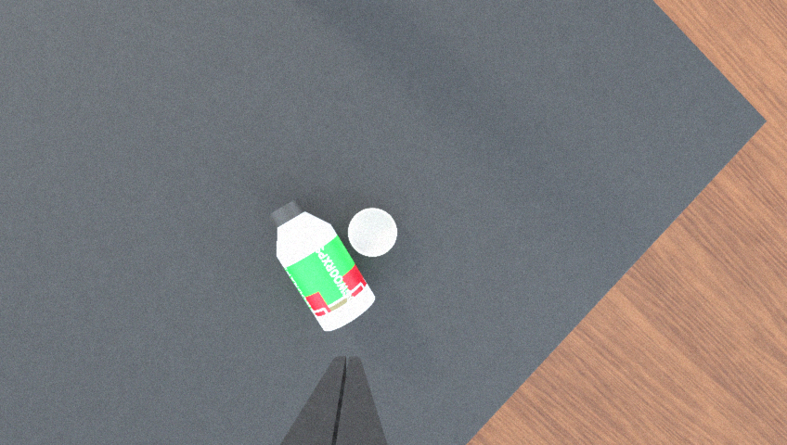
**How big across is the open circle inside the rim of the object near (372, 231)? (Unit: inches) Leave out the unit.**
1.6

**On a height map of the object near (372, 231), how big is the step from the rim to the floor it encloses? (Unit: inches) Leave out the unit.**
0.6

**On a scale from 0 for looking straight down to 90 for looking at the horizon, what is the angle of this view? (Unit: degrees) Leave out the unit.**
7

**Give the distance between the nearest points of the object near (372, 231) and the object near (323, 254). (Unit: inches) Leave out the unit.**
0.3

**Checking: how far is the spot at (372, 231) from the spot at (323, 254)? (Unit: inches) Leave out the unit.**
2.5

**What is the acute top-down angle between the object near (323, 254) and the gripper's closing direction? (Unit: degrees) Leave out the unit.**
60

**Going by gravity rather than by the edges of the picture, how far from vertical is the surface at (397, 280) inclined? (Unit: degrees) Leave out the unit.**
90

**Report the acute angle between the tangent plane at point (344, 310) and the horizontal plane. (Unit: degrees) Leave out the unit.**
7

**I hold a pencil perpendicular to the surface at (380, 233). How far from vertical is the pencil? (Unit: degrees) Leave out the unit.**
0

